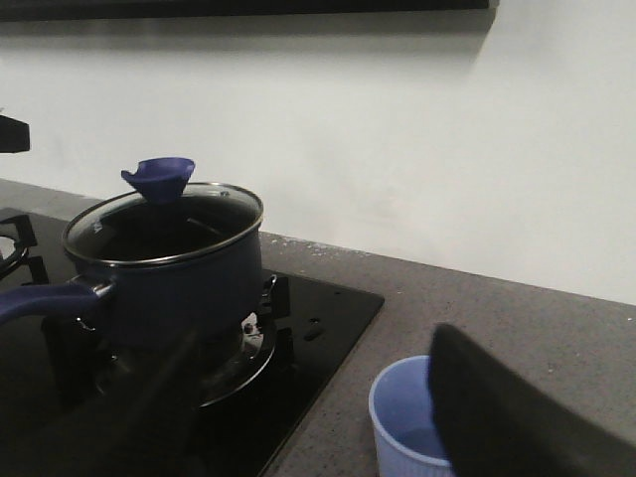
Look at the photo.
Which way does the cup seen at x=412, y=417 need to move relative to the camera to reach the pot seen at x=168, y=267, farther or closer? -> farther
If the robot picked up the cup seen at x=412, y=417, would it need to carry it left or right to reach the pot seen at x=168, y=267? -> left
